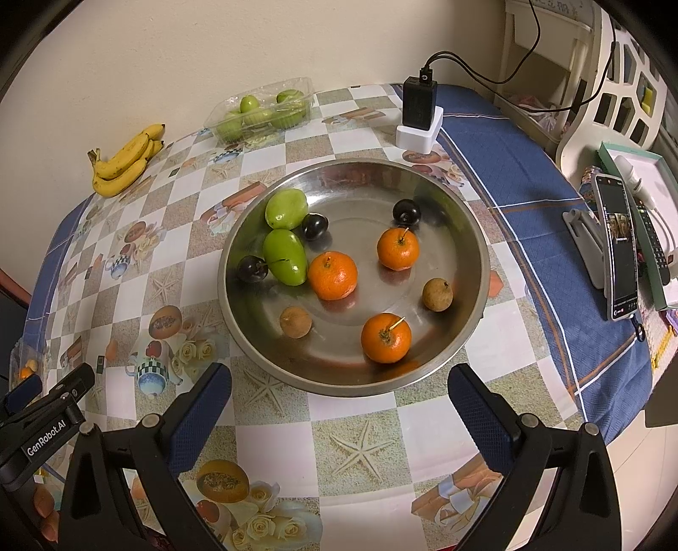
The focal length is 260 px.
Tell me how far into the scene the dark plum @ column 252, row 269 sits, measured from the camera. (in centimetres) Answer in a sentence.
The camera's distance to the dark plum @ column 252, row 269 comes out to 21.4 centimetres.
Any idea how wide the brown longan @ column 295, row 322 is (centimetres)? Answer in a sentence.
The span of the brown longan @ column 295, row 322 from edge to edge is 2.5 centimetres.
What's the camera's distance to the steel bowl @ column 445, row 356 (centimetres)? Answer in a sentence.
From the viewpoint of this photo, the steel bowl @ column 445, row 356 is 15.9 centimetres away.
